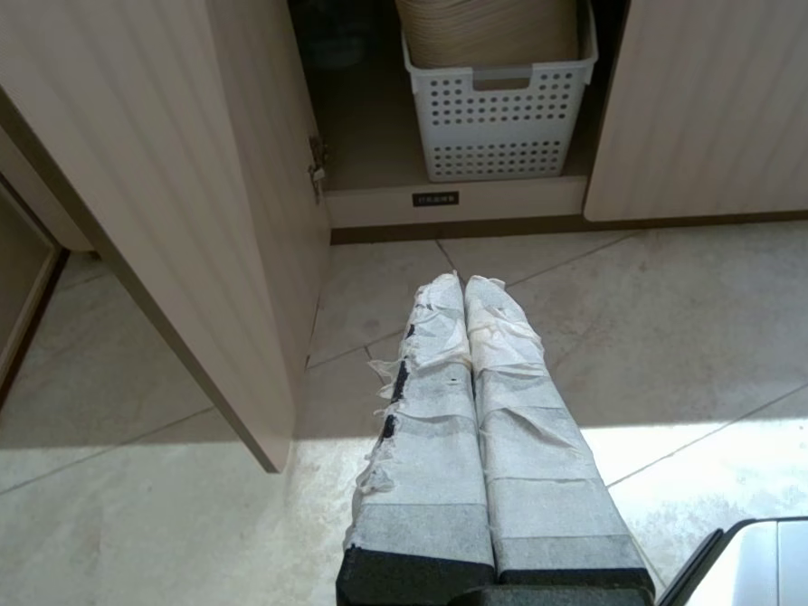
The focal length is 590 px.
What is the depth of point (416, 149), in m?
0.982
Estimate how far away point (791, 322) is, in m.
0.833
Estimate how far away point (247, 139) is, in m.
0.592
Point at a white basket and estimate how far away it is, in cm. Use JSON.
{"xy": [495, 132], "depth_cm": 86.3}
